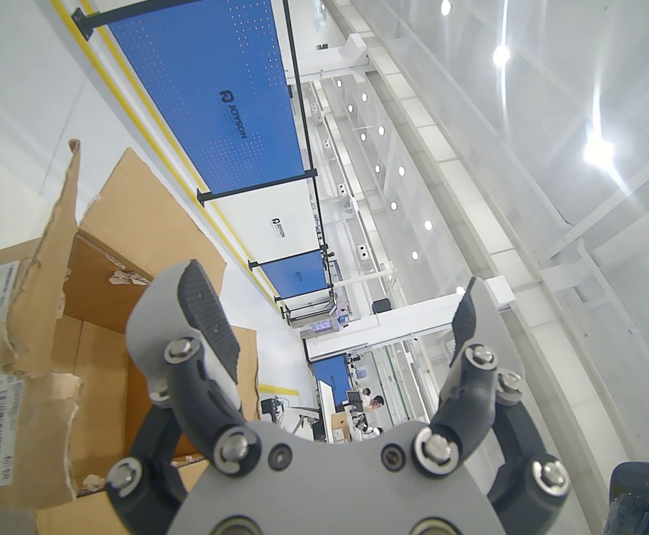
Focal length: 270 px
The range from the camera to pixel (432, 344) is 6.70 m.
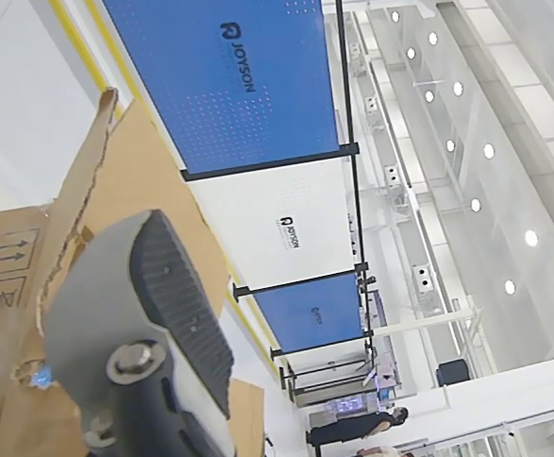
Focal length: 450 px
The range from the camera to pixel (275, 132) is 2.63 m.
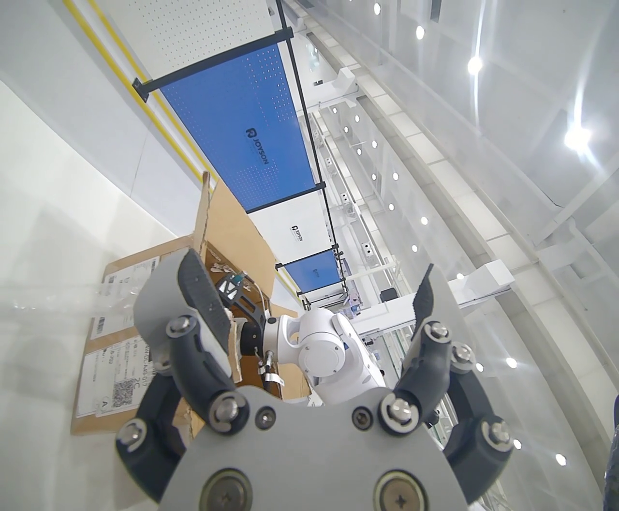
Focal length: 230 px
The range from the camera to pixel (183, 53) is 1.49 m.
